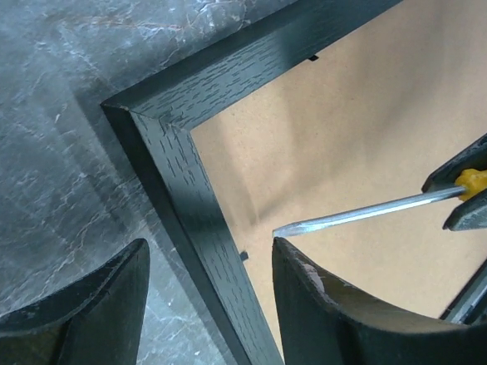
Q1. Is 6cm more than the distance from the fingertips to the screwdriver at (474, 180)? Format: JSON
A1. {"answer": false}

